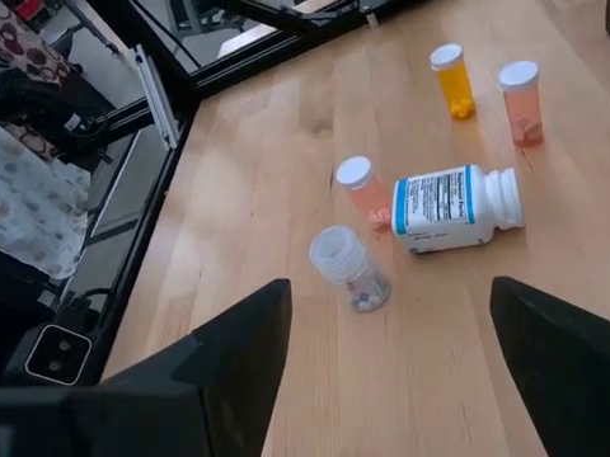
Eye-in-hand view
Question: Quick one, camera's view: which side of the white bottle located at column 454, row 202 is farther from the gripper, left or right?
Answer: Right.

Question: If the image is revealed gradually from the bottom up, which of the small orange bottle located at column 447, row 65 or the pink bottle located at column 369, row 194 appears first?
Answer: The pink bottle.

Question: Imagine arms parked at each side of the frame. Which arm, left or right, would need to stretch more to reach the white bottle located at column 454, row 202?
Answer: Left.

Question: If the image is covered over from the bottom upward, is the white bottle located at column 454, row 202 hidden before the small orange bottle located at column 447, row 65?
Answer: Yes.

